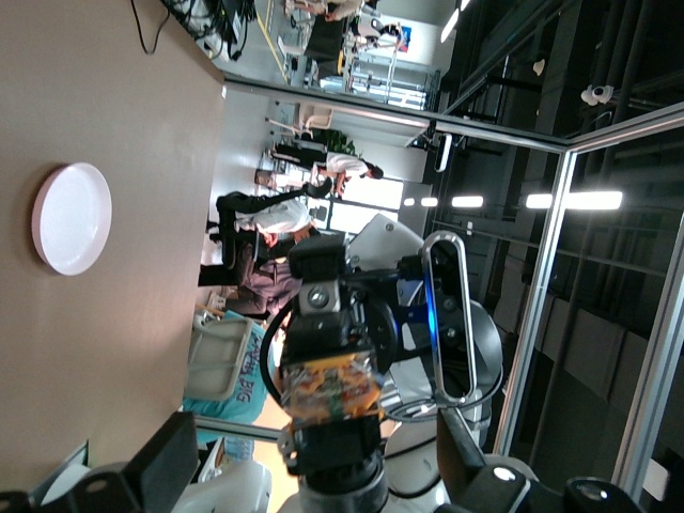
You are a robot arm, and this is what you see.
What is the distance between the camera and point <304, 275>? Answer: 29.1 centimetres
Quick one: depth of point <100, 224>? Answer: 78.4 centimetres
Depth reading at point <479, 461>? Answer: 11.5 centimetres
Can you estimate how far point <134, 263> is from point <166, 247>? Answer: 18.0 centimetres
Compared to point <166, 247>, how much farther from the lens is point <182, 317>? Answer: 23.4 centimetres
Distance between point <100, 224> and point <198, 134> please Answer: 56.5 centimetres
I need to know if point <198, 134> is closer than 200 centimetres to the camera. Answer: yes
